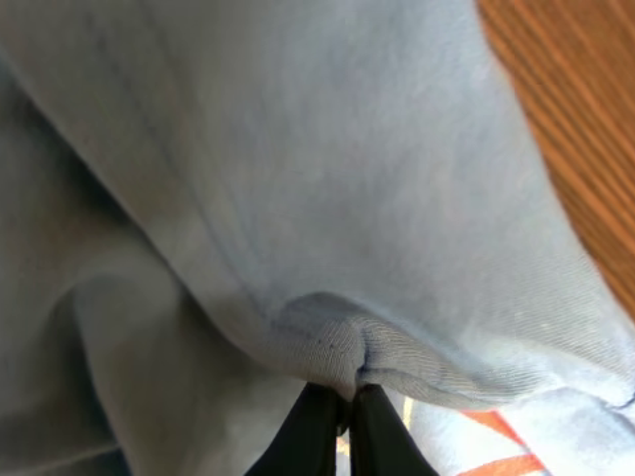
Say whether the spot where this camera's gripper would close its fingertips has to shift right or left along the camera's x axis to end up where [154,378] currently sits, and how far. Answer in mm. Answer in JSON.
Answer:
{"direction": "left", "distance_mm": 36}

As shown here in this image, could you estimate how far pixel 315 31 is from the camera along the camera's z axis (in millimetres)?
77

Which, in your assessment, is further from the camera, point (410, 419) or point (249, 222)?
point (410, 419)

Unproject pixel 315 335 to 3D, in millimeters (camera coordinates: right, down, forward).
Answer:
(0, 20, 90)

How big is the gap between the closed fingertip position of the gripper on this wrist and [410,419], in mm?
29

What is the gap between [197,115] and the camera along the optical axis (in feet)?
0.253

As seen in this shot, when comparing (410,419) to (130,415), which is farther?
(410,419)

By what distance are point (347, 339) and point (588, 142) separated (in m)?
0.091

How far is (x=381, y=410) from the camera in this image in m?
0.072

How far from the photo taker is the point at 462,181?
3.50 inches

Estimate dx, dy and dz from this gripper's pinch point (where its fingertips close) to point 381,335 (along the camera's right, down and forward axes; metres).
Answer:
(0.009, -0.012, 0.001)

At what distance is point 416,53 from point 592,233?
0.278 feet

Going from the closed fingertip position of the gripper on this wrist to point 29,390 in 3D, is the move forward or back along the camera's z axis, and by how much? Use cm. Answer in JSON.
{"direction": "back", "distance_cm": 2.1}

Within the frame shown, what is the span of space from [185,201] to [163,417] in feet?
0.134

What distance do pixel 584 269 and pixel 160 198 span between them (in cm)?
9.7

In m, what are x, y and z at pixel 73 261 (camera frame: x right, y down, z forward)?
(-0.040, 0.004, 0.074)

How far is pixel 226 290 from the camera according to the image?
0.086 metres

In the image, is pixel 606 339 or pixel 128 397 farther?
pixel 606 339

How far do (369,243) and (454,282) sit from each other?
0.86 inches

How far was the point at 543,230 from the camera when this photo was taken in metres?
0.096

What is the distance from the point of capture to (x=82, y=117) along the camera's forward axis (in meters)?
0.073

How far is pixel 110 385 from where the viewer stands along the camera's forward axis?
3.03 inches

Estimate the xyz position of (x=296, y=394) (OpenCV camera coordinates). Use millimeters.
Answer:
(-4, 34, 94)

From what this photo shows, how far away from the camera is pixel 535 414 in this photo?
115 mm

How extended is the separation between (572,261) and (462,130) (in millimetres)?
44
